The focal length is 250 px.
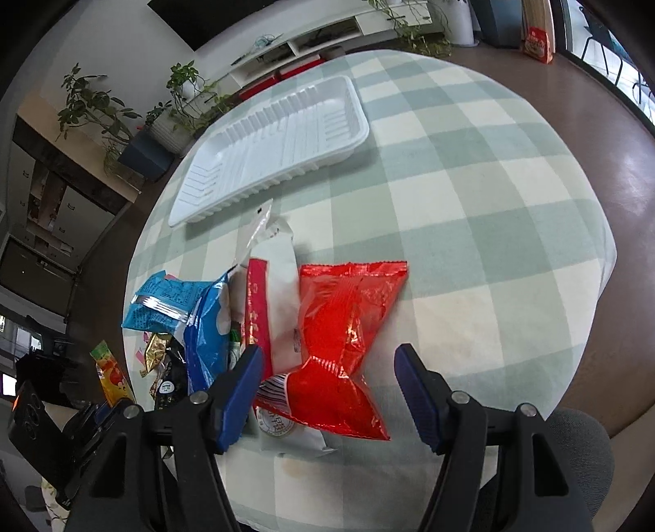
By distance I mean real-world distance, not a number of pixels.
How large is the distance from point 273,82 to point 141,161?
1.44 meters

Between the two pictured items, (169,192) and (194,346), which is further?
(169,192)

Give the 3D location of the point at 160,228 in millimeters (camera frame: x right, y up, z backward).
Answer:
(-299, 99, -366)

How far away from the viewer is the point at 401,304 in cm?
16.0

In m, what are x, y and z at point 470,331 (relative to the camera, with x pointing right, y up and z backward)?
(0.087, -0.029, -0.135)

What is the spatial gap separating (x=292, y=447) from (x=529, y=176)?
265mm

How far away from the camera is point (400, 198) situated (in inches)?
7.45

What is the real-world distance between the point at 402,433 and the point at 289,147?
12.46 inches

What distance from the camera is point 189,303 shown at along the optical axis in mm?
208

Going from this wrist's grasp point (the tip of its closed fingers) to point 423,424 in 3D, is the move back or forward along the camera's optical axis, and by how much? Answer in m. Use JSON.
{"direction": "back", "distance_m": 0.056}

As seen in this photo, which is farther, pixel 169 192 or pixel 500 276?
pixel 169 192

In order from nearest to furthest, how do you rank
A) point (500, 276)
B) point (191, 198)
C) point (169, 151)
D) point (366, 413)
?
point (366, 413) → point (500, 276) → point (191, 198) → point (169, 151)

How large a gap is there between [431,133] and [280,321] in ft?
0.73

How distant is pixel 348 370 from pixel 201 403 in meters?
0.06

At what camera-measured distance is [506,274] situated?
0.445 feet

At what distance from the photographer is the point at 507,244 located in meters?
0.14

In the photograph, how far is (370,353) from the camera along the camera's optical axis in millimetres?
156

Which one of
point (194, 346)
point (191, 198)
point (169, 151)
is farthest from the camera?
point (169, 151)

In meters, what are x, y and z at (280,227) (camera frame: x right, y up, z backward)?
(-0.038, 0.045, -0.191)

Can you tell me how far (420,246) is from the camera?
16.8 centimetres

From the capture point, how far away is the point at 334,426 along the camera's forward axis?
9.8 centimetres

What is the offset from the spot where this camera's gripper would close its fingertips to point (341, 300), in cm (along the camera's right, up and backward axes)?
(0.6, 2.8, -0.4)

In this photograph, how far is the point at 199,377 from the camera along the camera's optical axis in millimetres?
156

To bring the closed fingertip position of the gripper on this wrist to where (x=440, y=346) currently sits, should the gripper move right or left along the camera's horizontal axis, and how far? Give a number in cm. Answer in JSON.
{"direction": "right", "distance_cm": 6.7}

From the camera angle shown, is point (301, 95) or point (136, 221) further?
point (136, 221)

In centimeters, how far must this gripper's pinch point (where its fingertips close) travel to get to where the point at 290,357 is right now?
3.2

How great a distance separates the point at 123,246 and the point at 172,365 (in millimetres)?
2553
